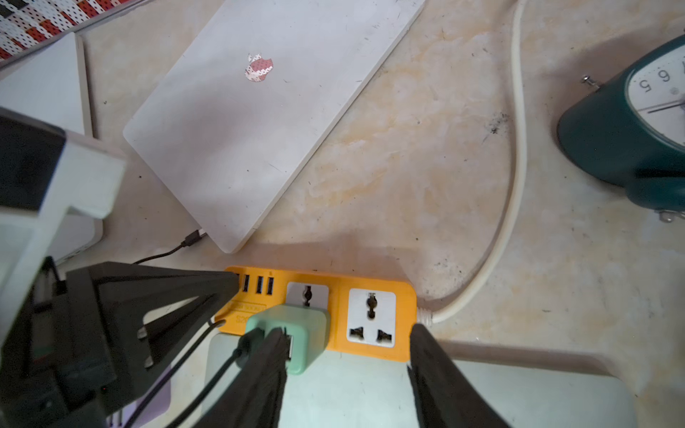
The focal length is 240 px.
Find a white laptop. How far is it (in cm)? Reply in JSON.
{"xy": [259, 129], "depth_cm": 24.2}
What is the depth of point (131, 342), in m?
0.128
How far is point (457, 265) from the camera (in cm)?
19.4
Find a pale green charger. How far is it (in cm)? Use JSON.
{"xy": [296, 322], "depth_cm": 13.9}
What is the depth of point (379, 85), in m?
0.240
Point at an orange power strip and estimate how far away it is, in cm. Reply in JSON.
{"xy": [337, 296], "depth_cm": 17.8}
